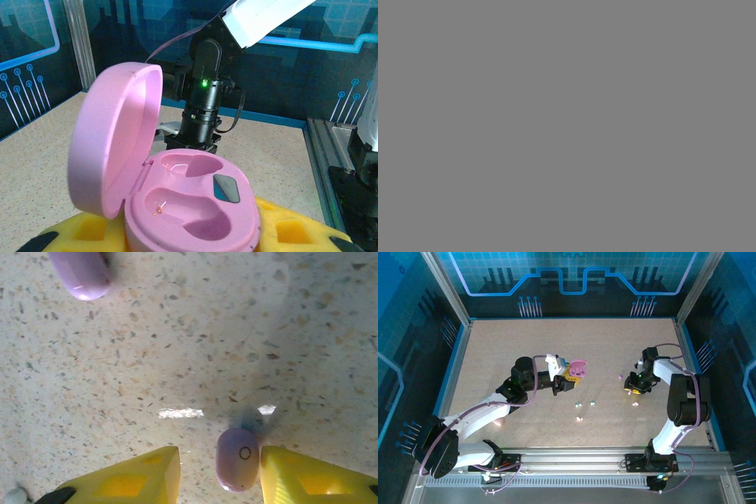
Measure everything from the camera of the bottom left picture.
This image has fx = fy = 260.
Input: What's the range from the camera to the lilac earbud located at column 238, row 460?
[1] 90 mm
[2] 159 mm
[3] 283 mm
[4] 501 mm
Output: [1] 90 mm
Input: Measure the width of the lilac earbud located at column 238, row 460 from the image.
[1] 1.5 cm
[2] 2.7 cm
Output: [1] 1.5 cm
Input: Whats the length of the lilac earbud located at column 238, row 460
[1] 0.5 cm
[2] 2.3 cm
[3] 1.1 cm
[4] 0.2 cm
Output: [2] 2.3 cm
